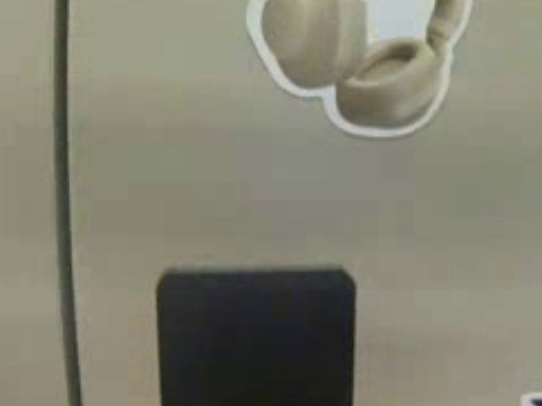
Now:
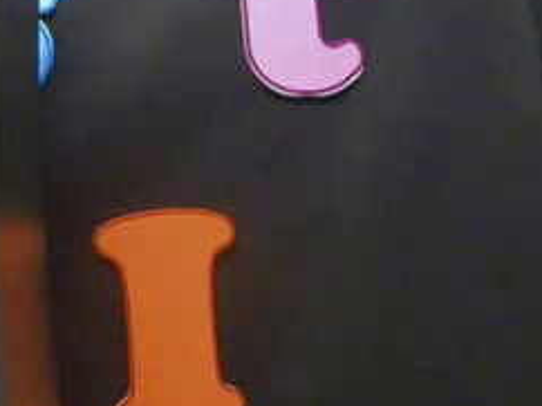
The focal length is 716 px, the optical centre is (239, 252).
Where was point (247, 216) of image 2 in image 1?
out of view
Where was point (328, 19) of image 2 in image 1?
out of view
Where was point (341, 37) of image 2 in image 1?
out of view
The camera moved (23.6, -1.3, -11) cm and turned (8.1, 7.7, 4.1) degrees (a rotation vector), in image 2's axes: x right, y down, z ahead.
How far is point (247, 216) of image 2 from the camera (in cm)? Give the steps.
In image 1: out of view, so can't triangulate
Estimated depth ≈ 87.7 cm
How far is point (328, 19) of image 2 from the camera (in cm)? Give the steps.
In image 1: out of view, so can't triangulate
Estimated depth ≈ 90.0 cm
